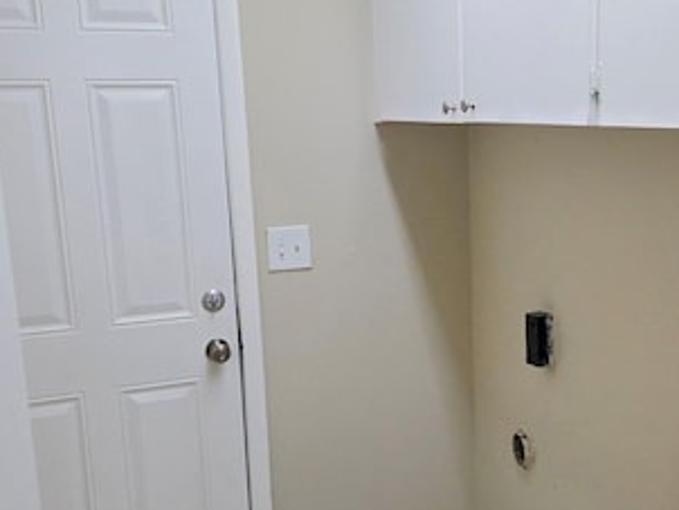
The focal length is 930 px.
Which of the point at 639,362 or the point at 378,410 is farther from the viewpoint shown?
the point at 378,410

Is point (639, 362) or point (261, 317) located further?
point (261, 317)

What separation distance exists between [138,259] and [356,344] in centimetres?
68

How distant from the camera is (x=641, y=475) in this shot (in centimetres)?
211

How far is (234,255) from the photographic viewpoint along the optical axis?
2.65 m

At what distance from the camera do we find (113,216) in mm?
2540

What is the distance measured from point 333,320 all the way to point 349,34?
82 cm

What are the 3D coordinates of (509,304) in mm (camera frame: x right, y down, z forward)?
(497, 144, 2677)

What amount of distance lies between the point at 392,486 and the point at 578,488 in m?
0.71

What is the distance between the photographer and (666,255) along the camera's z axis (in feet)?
6.45

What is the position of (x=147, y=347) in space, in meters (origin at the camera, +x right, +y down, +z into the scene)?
(-0.52, 0.25, 2.61)

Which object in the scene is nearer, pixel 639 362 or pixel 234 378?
pixel 639 362

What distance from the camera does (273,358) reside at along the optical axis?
8.95ft

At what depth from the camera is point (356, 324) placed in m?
2.80

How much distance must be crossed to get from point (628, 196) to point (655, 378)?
42 cm

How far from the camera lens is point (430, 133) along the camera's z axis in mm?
2780

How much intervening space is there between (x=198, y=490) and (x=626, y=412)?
127 cm

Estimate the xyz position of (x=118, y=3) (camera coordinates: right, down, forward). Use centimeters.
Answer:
(-55, -63, 248)

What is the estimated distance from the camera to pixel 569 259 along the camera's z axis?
2340 mm

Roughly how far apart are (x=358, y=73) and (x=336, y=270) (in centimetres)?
57

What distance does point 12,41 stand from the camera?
242cm
